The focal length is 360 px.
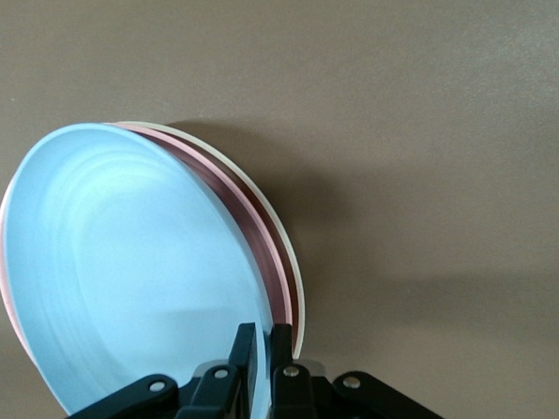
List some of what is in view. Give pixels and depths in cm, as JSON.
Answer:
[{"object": "pink plate", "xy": [252, 233], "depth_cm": 16.6}, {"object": "cream-beige plate", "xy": [287, 253], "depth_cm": 18.2}, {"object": "blue plate", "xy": [127, 268], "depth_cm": 21.6}]

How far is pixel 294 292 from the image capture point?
0.18 meters

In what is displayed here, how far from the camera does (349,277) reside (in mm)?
198

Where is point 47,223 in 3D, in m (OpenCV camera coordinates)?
(-0.134, 0.008, 0.211)

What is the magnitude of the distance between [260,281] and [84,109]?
165mm

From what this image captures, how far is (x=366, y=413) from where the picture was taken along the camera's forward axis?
96 millimetres

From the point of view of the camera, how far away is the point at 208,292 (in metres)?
0.20

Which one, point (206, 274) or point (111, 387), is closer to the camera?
point (206, 274)

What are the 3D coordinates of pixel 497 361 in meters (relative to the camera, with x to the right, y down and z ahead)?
(0.111, 0.078, 0.180)

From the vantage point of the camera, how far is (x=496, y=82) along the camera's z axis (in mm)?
158

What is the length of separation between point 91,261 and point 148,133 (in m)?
0.10

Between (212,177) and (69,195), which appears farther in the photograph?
(69,195)

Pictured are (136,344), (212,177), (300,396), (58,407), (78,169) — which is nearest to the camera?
(300,396)

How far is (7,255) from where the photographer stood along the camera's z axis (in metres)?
0.21

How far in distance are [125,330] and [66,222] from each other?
0.244 feet

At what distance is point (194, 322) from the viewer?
0.20 metres

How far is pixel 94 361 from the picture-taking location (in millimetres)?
228

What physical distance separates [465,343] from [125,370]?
0.658ft
